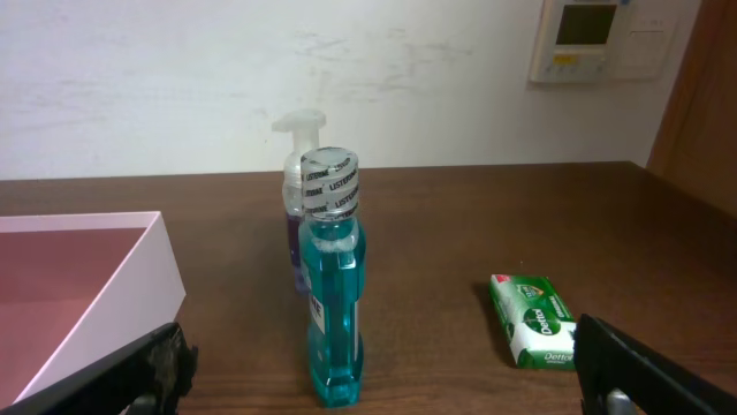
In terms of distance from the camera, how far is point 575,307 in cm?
35.0

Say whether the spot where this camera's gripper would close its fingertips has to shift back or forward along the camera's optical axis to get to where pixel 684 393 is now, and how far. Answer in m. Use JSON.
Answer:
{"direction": "back", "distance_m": 0.037}

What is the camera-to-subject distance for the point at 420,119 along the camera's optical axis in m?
0.615

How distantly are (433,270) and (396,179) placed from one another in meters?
0.236

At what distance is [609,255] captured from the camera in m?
0.425

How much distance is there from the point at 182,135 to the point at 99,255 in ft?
1.009

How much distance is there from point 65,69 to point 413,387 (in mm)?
617

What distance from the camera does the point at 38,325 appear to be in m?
0.321

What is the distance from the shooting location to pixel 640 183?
0.602 metres

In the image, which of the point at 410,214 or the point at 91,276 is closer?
the point at 91,276

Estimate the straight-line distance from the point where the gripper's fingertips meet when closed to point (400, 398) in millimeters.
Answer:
202

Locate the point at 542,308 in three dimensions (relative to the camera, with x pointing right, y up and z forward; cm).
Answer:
(14.5, -8.3, 30.3)

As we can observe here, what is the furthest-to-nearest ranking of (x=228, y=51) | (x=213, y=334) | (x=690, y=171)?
1. (x=690, y=171)
2. (x=228, y=51)
3. (x=213, y=334)

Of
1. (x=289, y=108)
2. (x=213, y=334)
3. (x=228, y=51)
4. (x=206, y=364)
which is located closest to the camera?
(x=206, y=364)

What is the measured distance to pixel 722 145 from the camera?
0.574m

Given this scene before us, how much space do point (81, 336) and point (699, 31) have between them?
863mm

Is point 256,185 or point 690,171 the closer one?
point 256,185

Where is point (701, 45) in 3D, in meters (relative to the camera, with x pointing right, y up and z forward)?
(0.539, 0.257, 0.593)

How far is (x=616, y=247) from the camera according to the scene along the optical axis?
44.0 centimetres

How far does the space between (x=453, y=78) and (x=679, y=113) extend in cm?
41.1

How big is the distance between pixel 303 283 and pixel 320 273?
0.567 ft

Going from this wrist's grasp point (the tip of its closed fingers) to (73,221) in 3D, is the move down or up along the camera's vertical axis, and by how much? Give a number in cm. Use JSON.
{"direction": "up", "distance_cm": 2.2}

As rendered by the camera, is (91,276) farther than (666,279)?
No

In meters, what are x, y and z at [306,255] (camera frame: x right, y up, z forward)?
(-0.033, -0.028, 0.210)

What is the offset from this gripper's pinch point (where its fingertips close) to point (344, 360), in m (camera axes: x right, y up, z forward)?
(-0.013, -0.066, 0.149)

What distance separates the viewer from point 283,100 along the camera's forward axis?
57.7 cm

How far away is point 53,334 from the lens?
1.024ft
